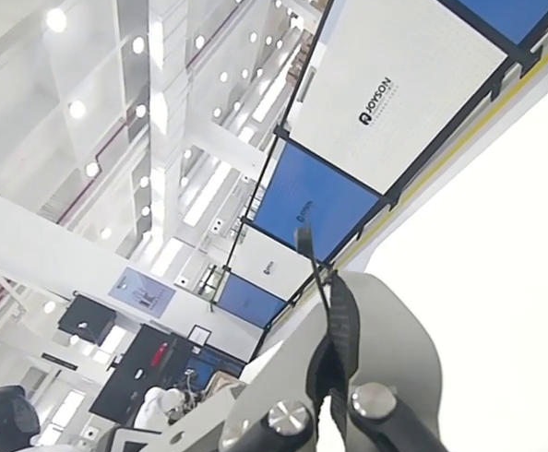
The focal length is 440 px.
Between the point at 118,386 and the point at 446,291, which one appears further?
the point at 118,386

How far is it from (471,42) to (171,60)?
606.4cm

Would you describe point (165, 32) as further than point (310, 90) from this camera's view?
Yes

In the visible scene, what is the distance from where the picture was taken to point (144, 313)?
5697mm

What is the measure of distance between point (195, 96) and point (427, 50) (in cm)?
564.0

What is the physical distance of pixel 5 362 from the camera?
6634mm

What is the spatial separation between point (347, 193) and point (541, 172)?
123.74 inches

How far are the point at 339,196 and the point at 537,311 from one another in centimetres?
330.6

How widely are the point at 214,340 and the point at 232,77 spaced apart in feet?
14.557

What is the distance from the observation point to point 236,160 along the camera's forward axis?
7440 millimetres

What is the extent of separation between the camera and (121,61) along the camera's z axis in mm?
7364

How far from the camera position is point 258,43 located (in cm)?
772.5

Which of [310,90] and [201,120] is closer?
[310,90]

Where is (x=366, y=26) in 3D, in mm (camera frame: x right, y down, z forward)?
(550, -1068, 2480)

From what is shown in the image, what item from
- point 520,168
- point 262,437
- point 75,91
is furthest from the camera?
point 75,91

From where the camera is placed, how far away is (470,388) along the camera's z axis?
0.909 ft

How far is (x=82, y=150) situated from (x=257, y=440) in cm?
783.4

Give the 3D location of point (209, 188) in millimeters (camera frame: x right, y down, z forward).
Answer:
(-949, -550, 7446)

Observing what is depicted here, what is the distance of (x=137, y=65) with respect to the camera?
299.14 inches

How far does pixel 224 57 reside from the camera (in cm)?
765.8

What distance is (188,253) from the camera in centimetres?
726.3

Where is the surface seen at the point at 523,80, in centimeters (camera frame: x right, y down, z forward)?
(127.3, -71.7, 208.5)

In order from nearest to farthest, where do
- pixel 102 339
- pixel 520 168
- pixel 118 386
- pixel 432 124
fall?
pixel 520 168 → pixel 432 124 → pixel 118 386 → pixel 102 339
